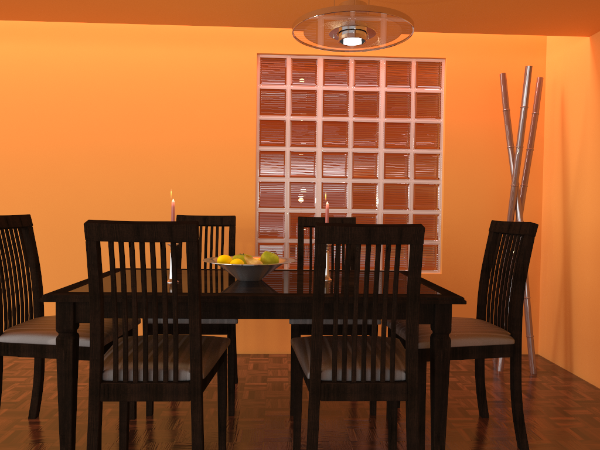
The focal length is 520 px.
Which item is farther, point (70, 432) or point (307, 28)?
point (307, 28)

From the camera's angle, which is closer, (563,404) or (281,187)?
(563,404)

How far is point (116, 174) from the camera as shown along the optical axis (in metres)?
2.93

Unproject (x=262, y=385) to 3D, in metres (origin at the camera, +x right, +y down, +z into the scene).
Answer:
(-0.18, 0.76, 2.45)

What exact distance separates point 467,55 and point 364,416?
2088 mm

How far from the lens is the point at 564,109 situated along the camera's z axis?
2811 millimetres

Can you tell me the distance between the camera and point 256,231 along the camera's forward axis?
2.98 meters

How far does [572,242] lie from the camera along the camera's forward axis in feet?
8.94

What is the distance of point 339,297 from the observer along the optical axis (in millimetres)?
1552

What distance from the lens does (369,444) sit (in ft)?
6.07

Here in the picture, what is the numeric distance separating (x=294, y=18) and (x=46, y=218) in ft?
5.75

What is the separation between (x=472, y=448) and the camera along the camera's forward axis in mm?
1831

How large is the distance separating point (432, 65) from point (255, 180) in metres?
1.22

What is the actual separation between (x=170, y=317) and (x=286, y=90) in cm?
177

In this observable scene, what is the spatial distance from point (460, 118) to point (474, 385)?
148cm

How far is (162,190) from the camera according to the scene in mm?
2943

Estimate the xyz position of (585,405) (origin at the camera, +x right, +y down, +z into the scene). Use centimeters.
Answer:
(124, 78, 225)

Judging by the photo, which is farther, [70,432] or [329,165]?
[329,165]

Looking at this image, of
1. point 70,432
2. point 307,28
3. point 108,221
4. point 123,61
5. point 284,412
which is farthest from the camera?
point 123,61

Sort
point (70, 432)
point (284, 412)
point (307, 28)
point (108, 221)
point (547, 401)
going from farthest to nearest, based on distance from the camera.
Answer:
point (547, 401) → point (284, 412) → point (307, 28) → point (70, 432) → point (108, 221)

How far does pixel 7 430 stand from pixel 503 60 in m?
3.03

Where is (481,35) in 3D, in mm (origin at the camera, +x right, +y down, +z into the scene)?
(1044, -1092, 2992)

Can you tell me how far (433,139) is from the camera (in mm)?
3013
